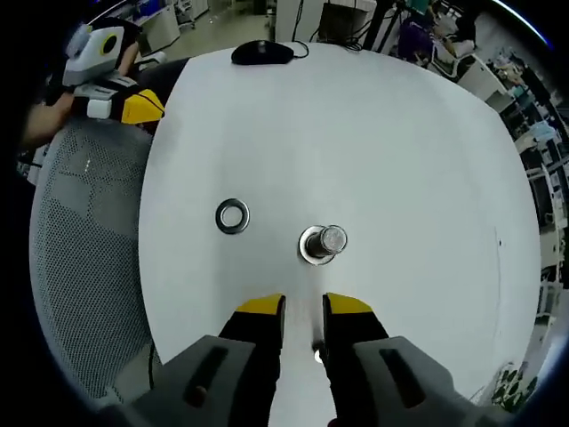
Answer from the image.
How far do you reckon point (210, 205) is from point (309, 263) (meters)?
Best guess: 0.12m.

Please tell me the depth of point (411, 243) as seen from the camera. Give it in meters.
I'd estimate 0.19m.

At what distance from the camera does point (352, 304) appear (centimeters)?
10cm.

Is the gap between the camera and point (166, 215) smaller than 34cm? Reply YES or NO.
YES

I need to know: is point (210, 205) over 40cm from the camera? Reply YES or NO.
NO

